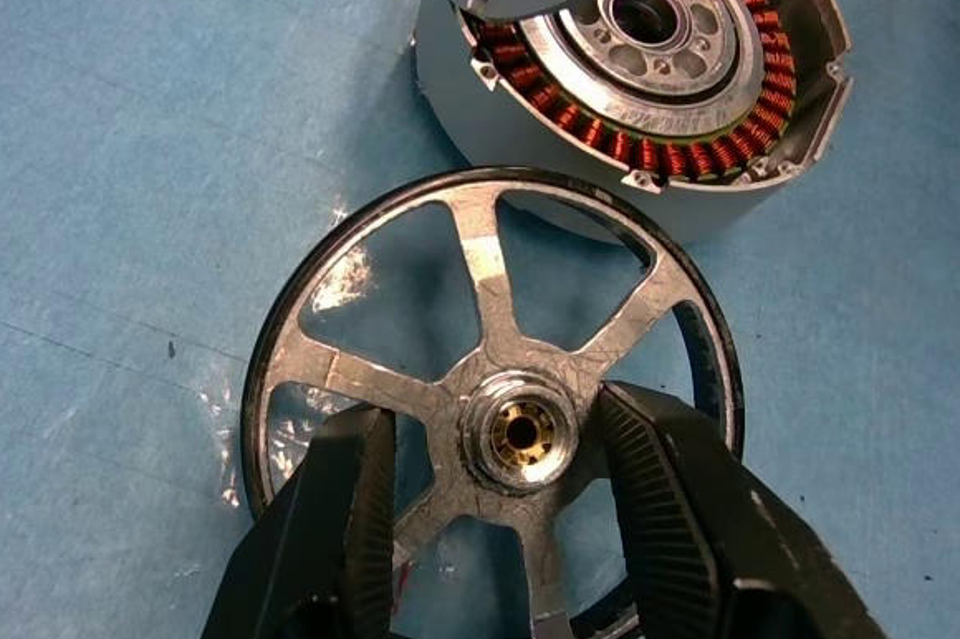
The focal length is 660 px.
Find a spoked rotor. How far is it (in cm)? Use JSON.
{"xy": [494, 417], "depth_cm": 10.1}
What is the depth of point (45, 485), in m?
0.112
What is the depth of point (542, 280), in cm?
14.3
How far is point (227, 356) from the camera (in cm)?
12.6
